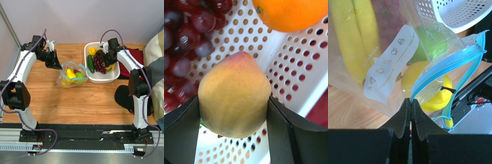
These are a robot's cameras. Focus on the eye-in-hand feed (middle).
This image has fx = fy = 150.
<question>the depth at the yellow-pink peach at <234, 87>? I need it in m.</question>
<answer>0.118 metres</answer>
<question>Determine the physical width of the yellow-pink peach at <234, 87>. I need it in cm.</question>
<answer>6.9 centimetres</answer>
